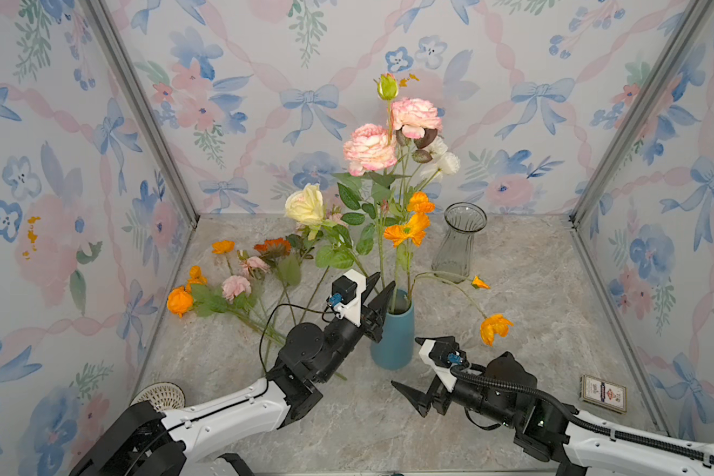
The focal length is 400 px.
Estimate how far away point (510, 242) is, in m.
1.179
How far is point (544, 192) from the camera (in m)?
1.203
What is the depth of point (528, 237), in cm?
119.2
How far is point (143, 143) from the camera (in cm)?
101.3
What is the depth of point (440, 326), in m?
1.006
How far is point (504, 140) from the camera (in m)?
1.070
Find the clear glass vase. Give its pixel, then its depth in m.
(452, 260), 1.114 m
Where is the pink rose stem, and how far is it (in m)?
(231, 287), 0.996 m
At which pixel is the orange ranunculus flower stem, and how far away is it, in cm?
(195, 294), 101.0 cm
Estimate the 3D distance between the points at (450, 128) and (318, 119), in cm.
34.2
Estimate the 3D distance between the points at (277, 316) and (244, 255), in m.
0.193
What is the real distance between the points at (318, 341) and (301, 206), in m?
0.208
